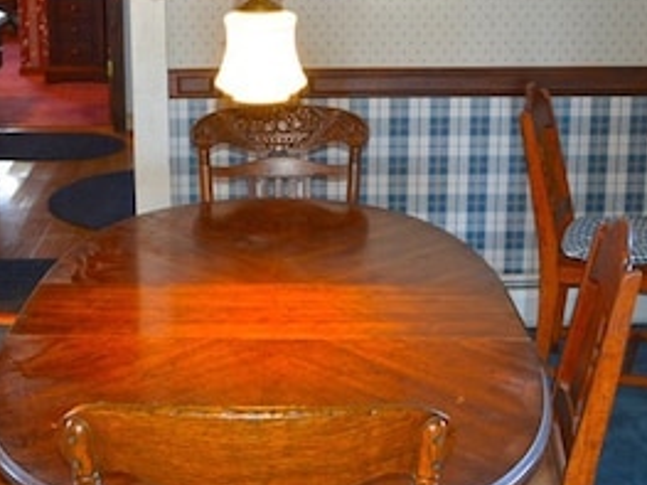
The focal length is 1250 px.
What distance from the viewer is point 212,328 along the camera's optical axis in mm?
2472

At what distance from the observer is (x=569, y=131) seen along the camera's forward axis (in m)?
4.33

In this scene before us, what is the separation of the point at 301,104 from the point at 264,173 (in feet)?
1.28

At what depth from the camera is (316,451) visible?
163 cm

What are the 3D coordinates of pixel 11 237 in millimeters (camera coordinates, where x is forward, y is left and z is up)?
(5317, 1347, 15)

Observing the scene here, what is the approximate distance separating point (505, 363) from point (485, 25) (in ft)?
6.73

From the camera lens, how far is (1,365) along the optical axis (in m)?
2.30

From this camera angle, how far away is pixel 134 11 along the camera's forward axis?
4048mm

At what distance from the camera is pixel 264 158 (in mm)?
3580

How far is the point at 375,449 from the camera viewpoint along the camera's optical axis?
1.64 m

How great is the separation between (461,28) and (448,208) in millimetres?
613

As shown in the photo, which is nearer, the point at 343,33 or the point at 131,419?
the point at 131,419

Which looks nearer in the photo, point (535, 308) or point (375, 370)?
point (375, 370)

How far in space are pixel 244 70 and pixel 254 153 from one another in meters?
1.61

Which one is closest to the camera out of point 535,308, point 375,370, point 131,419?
point 131,419

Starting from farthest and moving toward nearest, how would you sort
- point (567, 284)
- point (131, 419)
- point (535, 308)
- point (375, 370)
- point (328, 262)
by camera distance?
point (535, 308) → point (567, 284) → point (328, 262) → point (375, 370) → point (131, 419)

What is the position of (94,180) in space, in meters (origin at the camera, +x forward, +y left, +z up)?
(6.21, 1.15, 0.30)

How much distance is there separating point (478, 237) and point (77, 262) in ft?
6.27

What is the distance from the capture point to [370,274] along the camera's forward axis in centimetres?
280

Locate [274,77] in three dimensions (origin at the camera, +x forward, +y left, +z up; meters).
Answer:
(2.02, 0.08, 0.27)

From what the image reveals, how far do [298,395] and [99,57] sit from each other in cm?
679

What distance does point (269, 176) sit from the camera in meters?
3.49

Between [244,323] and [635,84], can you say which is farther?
[635,84]
